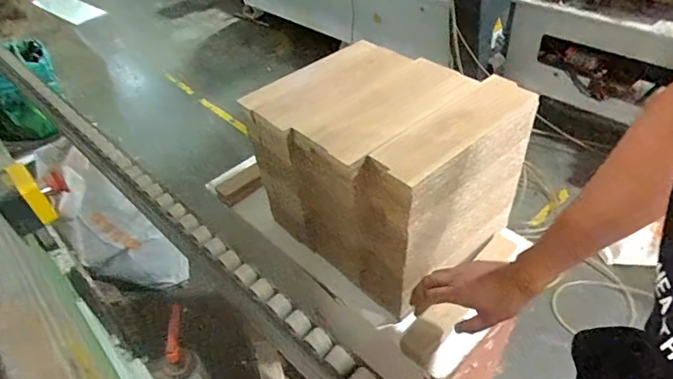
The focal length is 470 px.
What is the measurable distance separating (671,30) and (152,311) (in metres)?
2.29

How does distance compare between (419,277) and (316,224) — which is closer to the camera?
(419,277)

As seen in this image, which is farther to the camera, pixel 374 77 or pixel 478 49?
pixel 478 49

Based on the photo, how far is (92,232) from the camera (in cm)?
168.7

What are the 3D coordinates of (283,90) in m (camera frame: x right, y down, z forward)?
(-0.093, -0.174, 0.816)

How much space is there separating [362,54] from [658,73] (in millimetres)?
1984

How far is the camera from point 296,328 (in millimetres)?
650

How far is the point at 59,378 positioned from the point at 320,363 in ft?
1.10

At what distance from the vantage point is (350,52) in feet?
2.99

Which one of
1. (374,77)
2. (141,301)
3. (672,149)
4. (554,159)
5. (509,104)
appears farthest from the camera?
(554,159)

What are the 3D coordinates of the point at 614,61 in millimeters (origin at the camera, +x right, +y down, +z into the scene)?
(1301, -601, 2180)

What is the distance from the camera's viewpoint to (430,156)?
0.66 meters

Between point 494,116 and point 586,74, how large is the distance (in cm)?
182.1

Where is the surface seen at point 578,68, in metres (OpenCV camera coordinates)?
(1.148, -0.573, 2.212)

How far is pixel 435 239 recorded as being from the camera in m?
0.74

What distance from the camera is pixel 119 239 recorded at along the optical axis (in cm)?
173.6

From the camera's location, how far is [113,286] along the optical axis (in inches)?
68.82

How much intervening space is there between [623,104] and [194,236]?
2157 millimetres

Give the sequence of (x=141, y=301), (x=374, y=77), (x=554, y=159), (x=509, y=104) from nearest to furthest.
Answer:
(x=509, y=104) < (x=374, y=77) < (x=141, y=301) < (x=554, y=159)

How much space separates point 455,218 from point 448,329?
0.598 feet

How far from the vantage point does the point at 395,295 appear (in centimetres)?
77.3

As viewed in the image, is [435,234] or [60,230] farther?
[60,230]

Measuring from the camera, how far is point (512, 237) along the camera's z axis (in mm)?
884
